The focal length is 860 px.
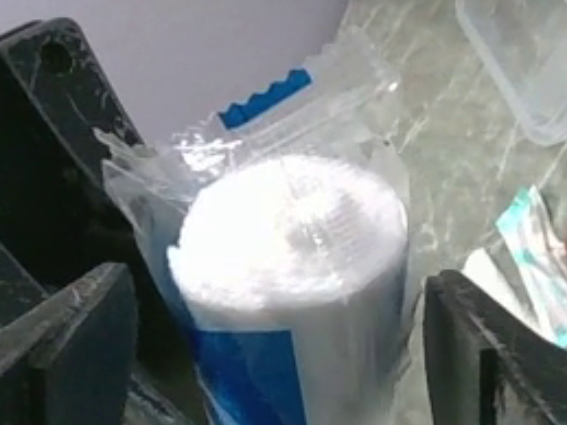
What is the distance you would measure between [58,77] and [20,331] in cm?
9.7

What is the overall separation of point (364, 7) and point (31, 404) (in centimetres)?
62.5

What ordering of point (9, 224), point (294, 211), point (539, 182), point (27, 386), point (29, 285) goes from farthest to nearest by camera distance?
point (539, 182), point (9, 224), point (29, 285), point (294, 211), point (27, 386)

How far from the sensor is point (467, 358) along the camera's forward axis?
0.109 metres

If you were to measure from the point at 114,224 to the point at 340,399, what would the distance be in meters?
0.085

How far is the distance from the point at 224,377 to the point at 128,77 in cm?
60.3

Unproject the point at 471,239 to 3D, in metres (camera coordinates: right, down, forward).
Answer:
(0.104, 0.015, 0.473)

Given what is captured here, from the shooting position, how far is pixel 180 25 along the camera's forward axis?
0.707 metres

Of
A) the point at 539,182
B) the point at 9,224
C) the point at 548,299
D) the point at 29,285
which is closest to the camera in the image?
the point at 29,285

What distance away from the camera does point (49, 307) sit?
0.405ft

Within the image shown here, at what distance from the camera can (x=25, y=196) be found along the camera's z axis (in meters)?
0.203

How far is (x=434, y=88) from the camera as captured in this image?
0.554m

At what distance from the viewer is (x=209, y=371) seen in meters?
0.130

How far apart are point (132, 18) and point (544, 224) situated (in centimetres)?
40.4

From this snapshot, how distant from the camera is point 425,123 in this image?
1.814 ft

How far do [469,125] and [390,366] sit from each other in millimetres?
397

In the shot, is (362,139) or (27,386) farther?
(362,139)

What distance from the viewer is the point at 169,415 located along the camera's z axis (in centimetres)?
16.3

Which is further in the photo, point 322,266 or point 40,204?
point 40,204

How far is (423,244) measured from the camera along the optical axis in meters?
0.514

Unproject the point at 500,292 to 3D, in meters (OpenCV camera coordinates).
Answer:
(0.110, 0.040, 0.433)

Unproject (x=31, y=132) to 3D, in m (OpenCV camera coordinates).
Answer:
(-0.059, -0.019, 0.202)

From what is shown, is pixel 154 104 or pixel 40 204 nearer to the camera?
pixel 40 204
